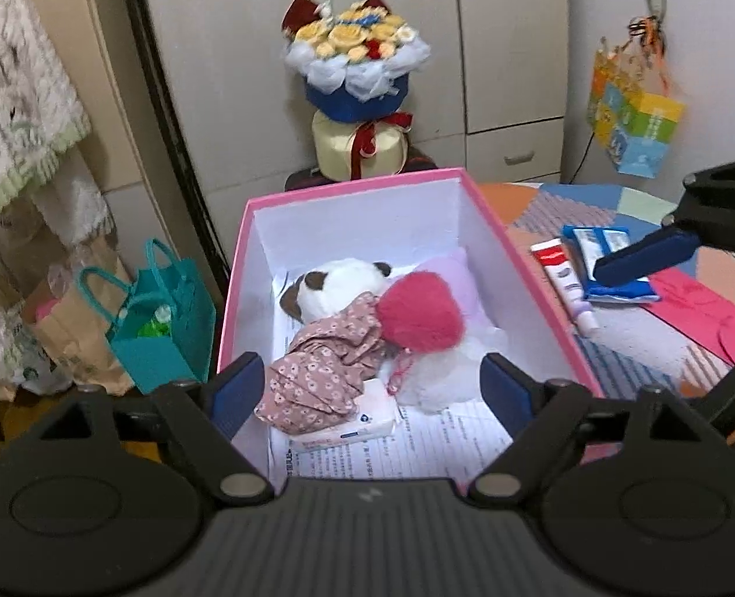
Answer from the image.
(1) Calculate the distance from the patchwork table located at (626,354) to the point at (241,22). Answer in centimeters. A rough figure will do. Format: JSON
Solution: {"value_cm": 93}
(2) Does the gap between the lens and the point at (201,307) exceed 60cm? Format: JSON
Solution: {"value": true}
